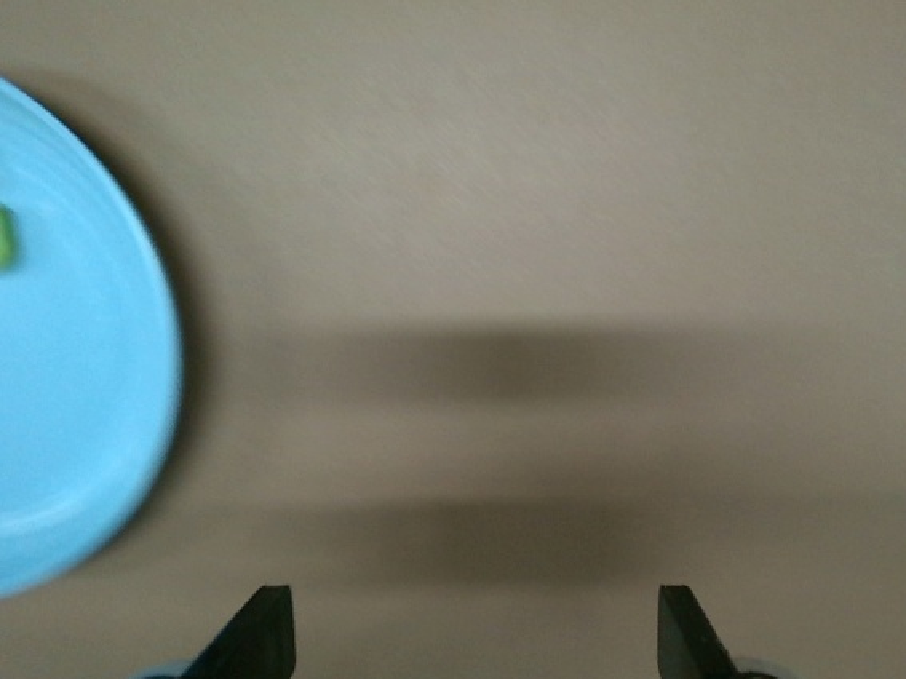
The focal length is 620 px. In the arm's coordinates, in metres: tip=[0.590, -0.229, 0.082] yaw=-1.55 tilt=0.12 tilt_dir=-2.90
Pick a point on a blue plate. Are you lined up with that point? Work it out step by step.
Blue plate: at (90, 342)
Going straight down, the gripper lands at: (485, 474)
Error right in the image ~ -0.146 m
Error up in the image ~ 0.058 m
Image right, in the arm's axes = (cos(yaw), sin(yaw)) = (cos(-1.55), sin(-1.55)) = (0.021, -1.000)
Image up, in the arm's axes = (-sin(yaw), cos(yaw)) = (1.000, 0.021)
Move = error right * image right + error up * image up = -0.146 * (0.021, -1.000) + 0.058 * (1.000, 0.021) = (0.055, 0.147) m
New position = tip + move = (0.590, -0.229) + (0.055, 0.147) = (0.645, -0.082) m
Distance to move = sqrt(0.055**2 + 0.147**2) = 0.157 m
Lined up (within 0.02 m)? 0.157 >= 0.02, so no
